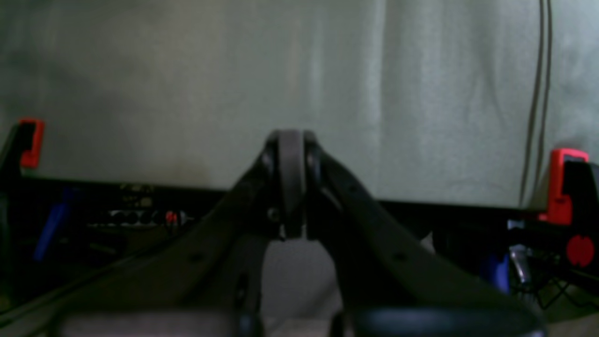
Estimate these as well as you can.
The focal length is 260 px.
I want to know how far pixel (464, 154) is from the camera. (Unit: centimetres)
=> I'd estimate 18.5 centimeters.
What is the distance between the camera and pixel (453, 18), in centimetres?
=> 18.0 centimeters.
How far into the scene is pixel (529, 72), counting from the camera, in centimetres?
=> The depth is 18.3 centimeters.
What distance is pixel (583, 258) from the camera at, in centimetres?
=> The camera is 17.6 centimeters from pixel (583, 258).
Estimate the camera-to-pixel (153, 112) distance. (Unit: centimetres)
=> Maybe 17.0 centimeters.
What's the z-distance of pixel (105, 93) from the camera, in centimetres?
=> Estimated at 16.8 centimeters.
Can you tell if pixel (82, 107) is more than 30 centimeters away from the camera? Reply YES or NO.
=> NO.
